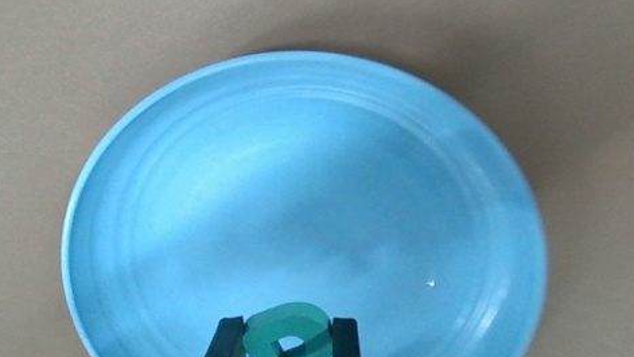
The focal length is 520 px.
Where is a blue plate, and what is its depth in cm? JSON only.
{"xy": [325, 179], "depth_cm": 21.8}
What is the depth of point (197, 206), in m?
0.222
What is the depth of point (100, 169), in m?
0.202
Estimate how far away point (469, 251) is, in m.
0.223
